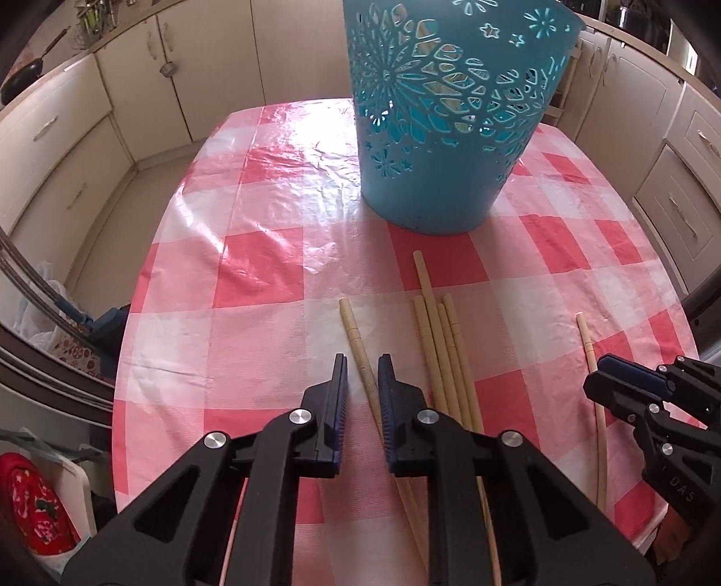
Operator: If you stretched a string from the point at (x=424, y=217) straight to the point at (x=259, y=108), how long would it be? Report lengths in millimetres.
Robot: 275 mm.
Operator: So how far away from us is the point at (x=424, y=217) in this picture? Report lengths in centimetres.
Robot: 16.3 cm.
